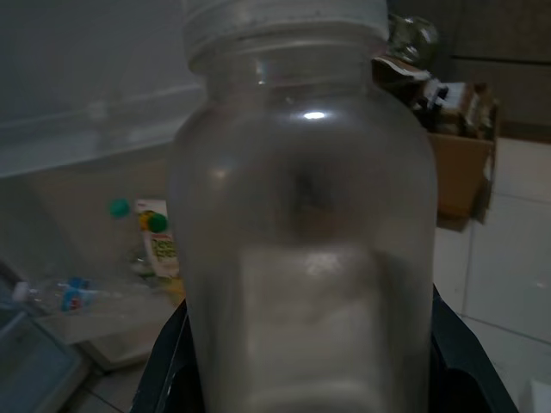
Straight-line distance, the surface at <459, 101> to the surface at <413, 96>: 12 centimeters.
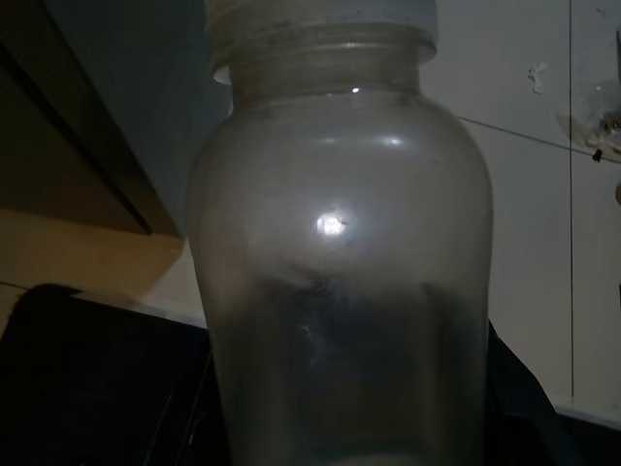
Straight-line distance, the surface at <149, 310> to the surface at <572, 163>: 91 centimeters.
